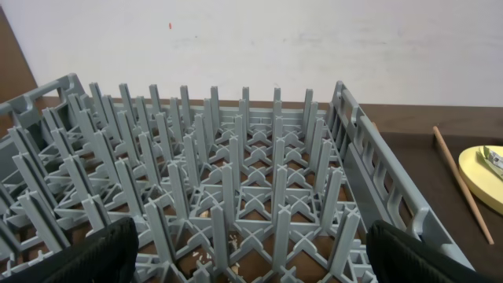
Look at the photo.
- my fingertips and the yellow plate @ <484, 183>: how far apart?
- 41.1 cm
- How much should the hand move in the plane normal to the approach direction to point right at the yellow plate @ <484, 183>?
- 32.1 cm right; 13.4 cm down
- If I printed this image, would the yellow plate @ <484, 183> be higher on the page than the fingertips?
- yes
